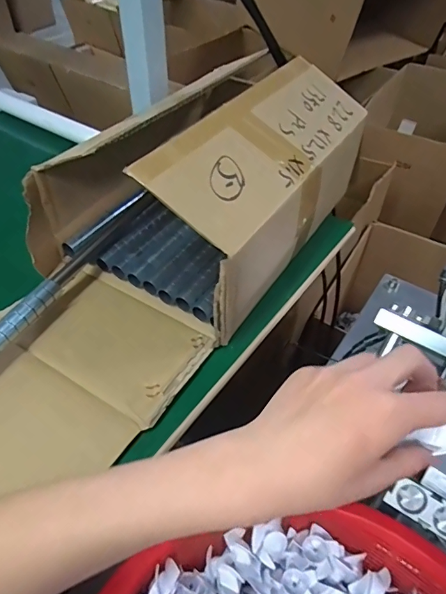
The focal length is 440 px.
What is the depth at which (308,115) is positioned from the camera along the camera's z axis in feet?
1.733

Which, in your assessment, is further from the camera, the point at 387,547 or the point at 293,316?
the point at 293,316

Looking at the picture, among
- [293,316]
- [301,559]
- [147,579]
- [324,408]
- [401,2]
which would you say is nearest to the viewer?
[324,408]

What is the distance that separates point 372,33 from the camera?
1.564 metres

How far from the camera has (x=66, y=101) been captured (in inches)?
53.74

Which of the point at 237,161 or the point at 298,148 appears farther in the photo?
the point at 298,148

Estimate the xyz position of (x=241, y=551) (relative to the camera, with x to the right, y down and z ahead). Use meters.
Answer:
(0.018, 0.249, 0.428)

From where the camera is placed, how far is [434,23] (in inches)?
67.87

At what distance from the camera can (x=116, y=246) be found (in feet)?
1.733

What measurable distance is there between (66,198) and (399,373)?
0.426 metres

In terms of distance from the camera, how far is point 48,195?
1.635 feet

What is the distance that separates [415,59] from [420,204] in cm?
83.6

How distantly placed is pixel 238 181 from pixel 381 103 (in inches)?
49.66

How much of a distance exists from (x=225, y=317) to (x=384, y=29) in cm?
163.1

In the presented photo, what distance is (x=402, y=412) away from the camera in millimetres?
252

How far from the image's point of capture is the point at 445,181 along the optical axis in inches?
50.06

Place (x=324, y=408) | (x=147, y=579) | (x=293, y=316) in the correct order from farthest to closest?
(x=293, y=316), (x=147, y=579), (x=324, y=408)

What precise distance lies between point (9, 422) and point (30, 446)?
0.108 ft

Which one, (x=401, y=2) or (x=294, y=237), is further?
(x=401, y=2)

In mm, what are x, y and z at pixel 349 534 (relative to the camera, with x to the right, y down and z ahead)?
(131, 247, 453)

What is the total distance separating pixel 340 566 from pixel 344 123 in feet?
1.646

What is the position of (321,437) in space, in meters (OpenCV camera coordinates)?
(0.056, 0.081, 0.250)

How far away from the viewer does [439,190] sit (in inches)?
50.43
